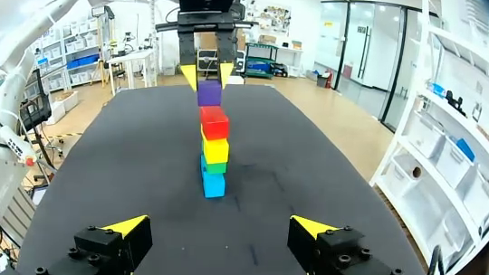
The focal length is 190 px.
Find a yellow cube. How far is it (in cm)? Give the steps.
Position in the image: (215, 149)
Edges: (203, 146), (228, 143)
Size in the image = √((228 − 203)² + (146 − 143)²) = 25 px
Physical size ≈ 3.5 cm
Depth = focal length × physical size / size in the image = 190 × 3.5 / 25 = 26.6 cm
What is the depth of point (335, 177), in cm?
34.8
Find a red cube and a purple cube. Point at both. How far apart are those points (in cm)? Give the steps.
Red cube: pixel (214, 119), depth ≈ 26.1 cm
Purple cube: pixel (209, 88), depth ≈ 24.1 cm
Gap across the image ≈ 4.0 cm
Depth gap = 26.1 − 24.1 = 2.0 cm
Straight-line distance = √(gap across the image² + depth gap²) = √(4.0² + 2.0²) = 4.5 cm
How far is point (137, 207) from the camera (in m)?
0.266
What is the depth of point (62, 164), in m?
0.321
